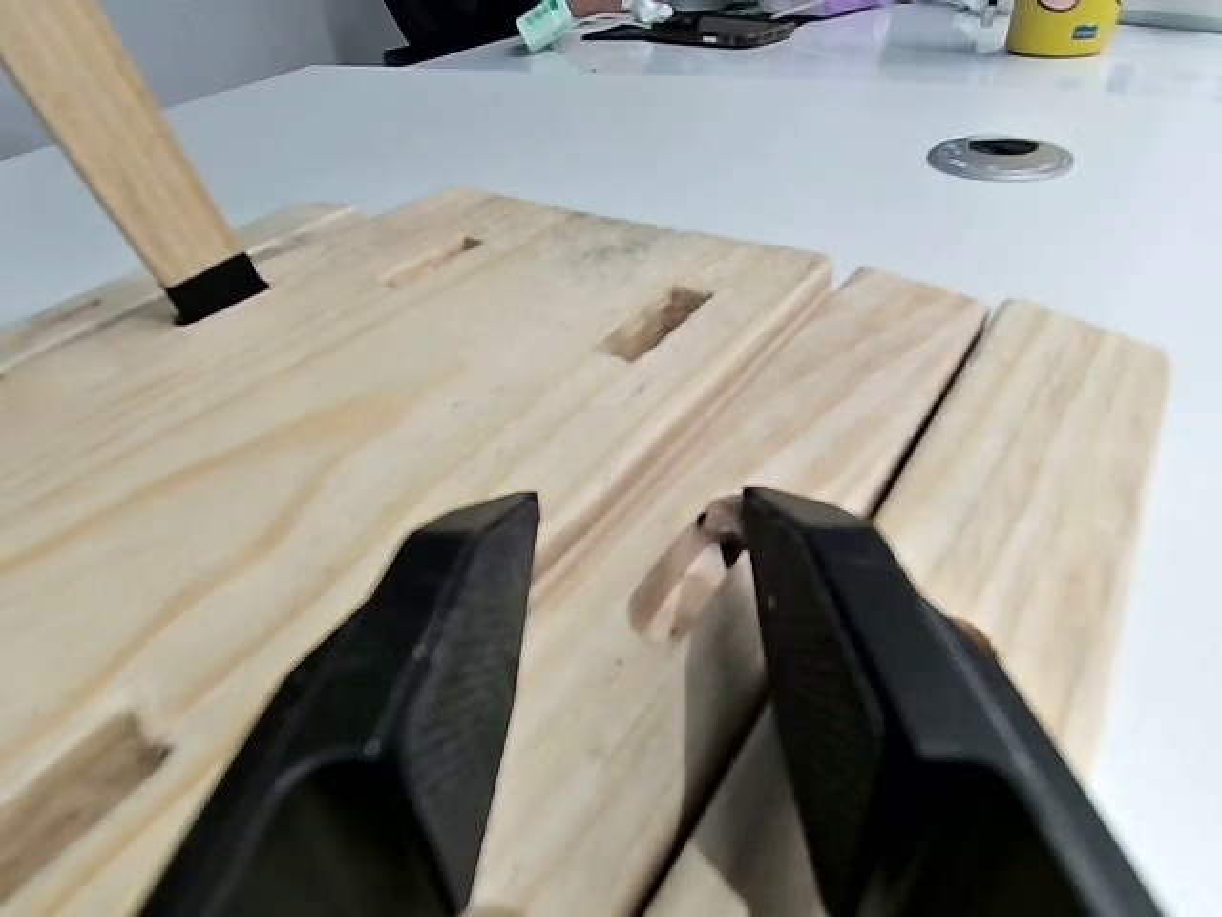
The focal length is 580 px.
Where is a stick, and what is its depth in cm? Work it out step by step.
Location: (126, 134)
Opposite edges: (81, 177), (167, 124)
Size in pixels = sqrt((167 - 81)**2 + (177 - 124)**2) = 101 px
Actual size ~ 2.7 cm
Distance from the camera = focal length * actual size / size in pixels = 580 * 2.7 / 101 = 15.5 cm
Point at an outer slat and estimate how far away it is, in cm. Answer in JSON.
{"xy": [1051, 421], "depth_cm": 12.1}
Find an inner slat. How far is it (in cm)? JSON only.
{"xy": [842, 363], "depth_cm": 13.8}
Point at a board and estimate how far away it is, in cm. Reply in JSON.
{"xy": [384, 384], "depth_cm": 14.4}
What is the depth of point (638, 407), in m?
0.127
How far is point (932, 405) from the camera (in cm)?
12.9
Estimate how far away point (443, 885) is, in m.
0.062
